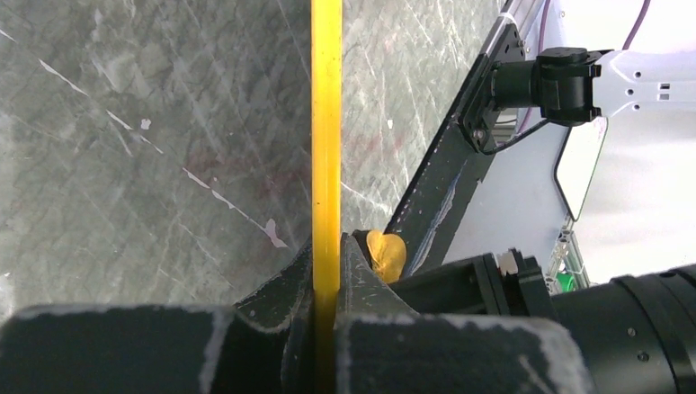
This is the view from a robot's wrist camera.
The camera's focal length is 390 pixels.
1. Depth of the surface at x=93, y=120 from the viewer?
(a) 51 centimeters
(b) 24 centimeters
(b) 24 centimeters
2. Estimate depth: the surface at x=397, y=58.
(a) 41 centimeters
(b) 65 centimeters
(a) 41 centimeters
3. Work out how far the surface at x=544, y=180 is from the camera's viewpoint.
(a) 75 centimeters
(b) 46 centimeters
(a) 75 centimeters
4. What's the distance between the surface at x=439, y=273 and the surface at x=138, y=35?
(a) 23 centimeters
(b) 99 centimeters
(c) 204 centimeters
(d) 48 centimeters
(a) 23 centimeters
